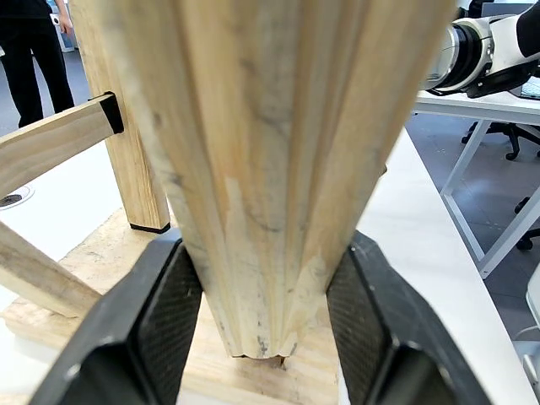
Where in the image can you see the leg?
(270,170)

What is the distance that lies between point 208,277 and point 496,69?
0.355m

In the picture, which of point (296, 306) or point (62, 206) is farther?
point (62, 206)

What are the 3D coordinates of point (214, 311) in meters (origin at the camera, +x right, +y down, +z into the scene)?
(-0.021, 0.036, 0.095)

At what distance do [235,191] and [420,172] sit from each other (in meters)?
0.444

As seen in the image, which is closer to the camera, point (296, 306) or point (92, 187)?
point (296, 306)

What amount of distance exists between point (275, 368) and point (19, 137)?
0.660ft

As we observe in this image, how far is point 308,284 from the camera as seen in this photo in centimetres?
7.9

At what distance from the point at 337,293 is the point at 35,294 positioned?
179 millimetres

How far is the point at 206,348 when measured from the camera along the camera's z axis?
17.0 cm

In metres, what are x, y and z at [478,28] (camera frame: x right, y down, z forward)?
(0.211, -0.189, 0.253)

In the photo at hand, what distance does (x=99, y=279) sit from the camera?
0.683ft

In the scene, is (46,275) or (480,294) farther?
(480,294)

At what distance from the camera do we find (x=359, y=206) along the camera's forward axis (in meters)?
0.059

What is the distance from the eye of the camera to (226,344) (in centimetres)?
11.9

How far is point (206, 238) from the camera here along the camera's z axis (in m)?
0.065

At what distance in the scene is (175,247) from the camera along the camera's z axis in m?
0.070

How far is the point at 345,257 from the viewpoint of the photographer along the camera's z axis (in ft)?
0.231
